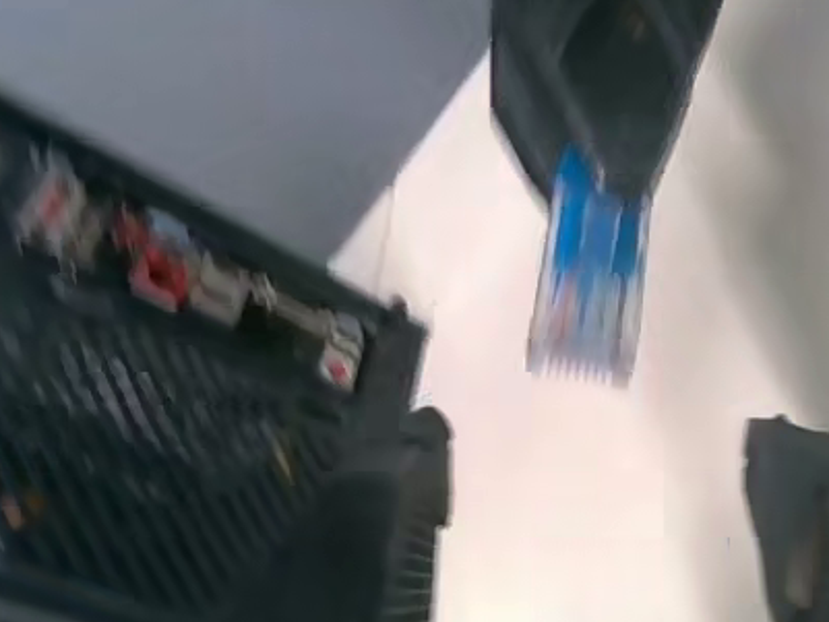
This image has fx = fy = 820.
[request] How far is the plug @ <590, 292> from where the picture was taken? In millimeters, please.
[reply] about 84 millimeters
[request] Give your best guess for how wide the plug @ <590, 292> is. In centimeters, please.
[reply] about 1.1 centimeters
